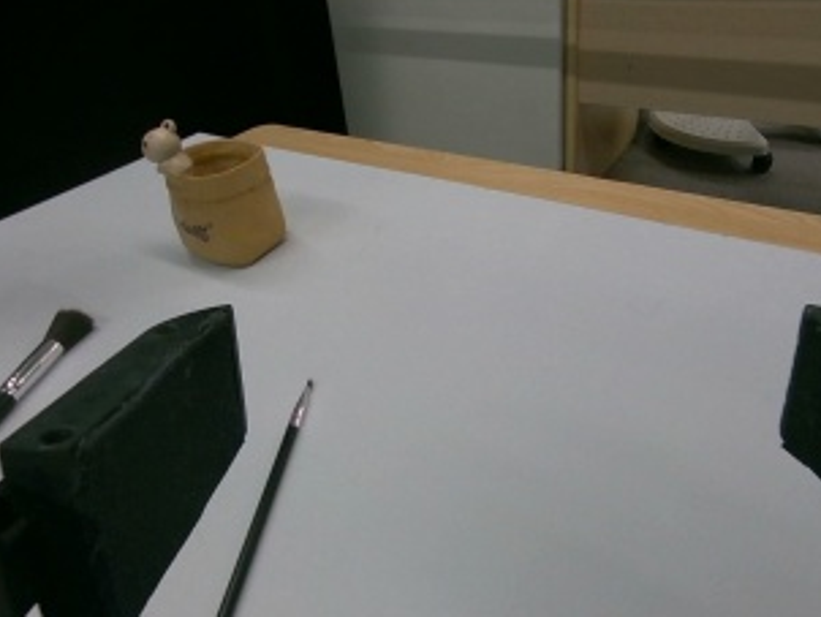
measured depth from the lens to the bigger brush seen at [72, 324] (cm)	39
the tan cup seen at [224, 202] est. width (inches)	3
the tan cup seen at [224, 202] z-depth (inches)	17
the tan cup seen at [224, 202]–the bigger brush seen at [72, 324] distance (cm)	13
